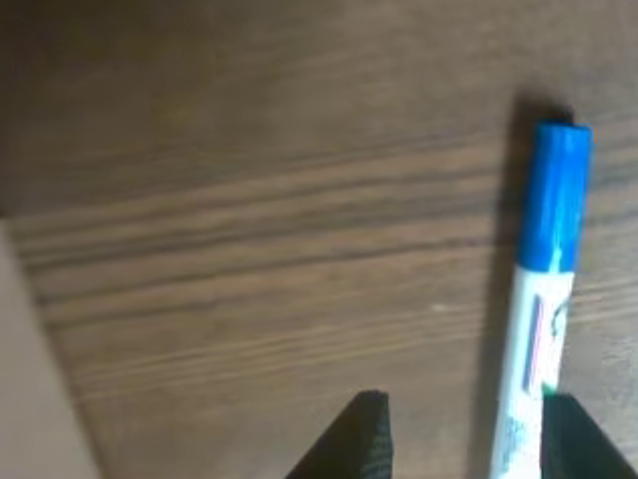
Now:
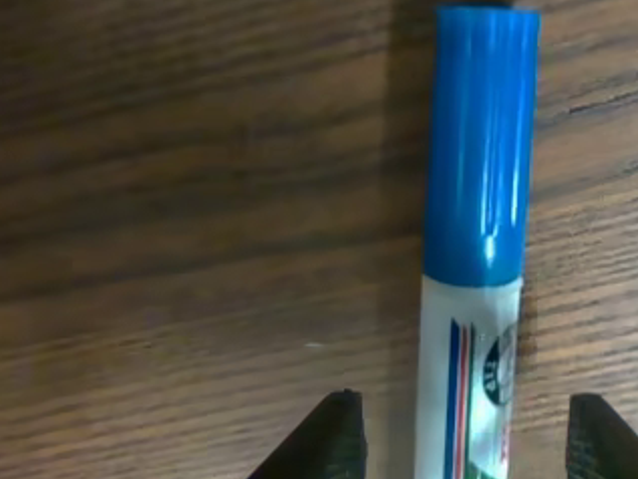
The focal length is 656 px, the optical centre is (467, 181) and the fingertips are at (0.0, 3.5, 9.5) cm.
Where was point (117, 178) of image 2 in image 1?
[336, 200]
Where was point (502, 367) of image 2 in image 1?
[559, 319]
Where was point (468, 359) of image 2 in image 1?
[545, 312]
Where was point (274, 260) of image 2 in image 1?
[423, 253]
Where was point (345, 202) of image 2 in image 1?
[471, 221]
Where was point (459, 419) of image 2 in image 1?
[536, 346]
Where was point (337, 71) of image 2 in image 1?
[472, 147]
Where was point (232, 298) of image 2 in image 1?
[394, 276]
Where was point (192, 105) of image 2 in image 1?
[385, 161]
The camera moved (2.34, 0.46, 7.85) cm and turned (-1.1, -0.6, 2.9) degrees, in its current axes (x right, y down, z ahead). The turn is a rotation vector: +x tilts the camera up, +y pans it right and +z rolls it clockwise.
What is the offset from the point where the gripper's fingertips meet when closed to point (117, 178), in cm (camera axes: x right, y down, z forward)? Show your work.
Same point in image 1: (336, 200)
Lens distortion: small
Without the rotation = (336, 200) rotated by (1.1, 0.6, -2.9) degrees = (344, 194)
Parallax in x = 344 − 117 = 227 px
Pixels from centre = 344 − 467 = -123 px
Depth = (focal length × move right − pixels from centre × move ahead) ÷ parallax = (656 × 2.34 − (-123) × 7.85) ÷ 227 = (1535.04 − (-965.55)) ÷ 227 = 2500.59 ÷ 227 = 11.0 cm
Right of the camera = (x − centre x) × depth ÷ focal length = (117 − 467) × 11.0 ÷ 656 = -5.9 cm
Down from the camera = (y − centre y) × depth ÷ focal length = (178 − 181) × 11.0 ÷ 656 = -0.1 cm
Offset = (right, down, depth) − fingertips = (-5.9, -0.1, 11.0) − (0.0, 3.5, 9.5) = (-5.9, -3.6, 1.5) cm
Would closing now pinch that exact spot? no
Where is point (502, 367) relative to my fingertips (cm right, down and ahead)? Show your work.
Same point in image 1: (559, 319)
Lens distortion: small
Without the rotation = (559, 319) rotated by (1.1, 0.6, -2.9) degrees = (572, 301)
Parallax in x = 572 − 502 = 70 px
Pixels from centre = 572 − 467 = 105 px
Depth = (focal length × move right − pixels from centre × move ahead) ÷ parallax = (656 × 2.34 − 105 × 7.85) ÷ 70 = (1535.04 − 824.25) ÷ 70 = 710.79 ÷ 70 = 10.2 cm
Right of the camera = (x − centre x) × depth ÷ focal length = (502 − 467) × 10.2 ÷ 656 = 0.5 cm
Down from the camera = (y − centre y) × depth ÷ focal length = (367 − 181) × 10.2 ÷ 656 = 2.9 cm
Offset = (right, down, depth) − fingertips = (0.5, 2.9, 10.2) − (0.0, 3.5, 9.5) = (0.5, -0.6, 0.7) cm
Would closing now pinch that exact spot? maybe
